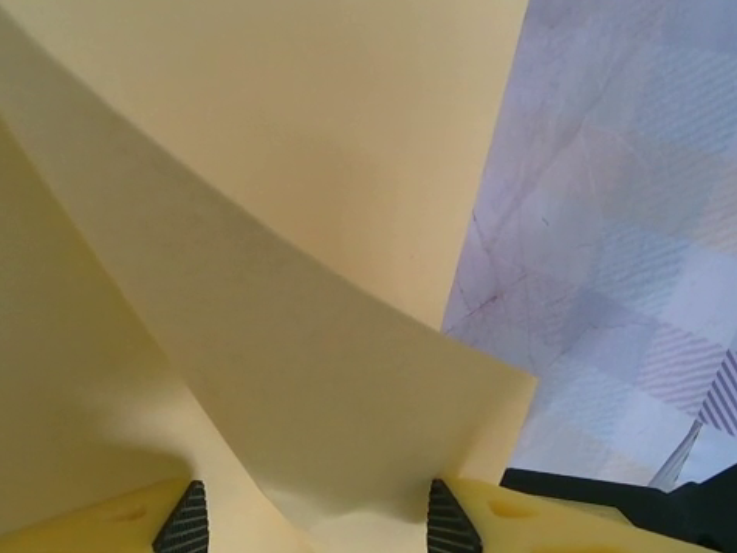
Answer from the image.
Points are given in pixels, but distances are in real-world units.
The segment joining point [30, 412] and point [325, 51] has a length of 56 mm.
In camera coordinates, point [652, 380] has a depth of 346 mm.
In camera coordinates, point [378, 19] has a depth of 82 mm.
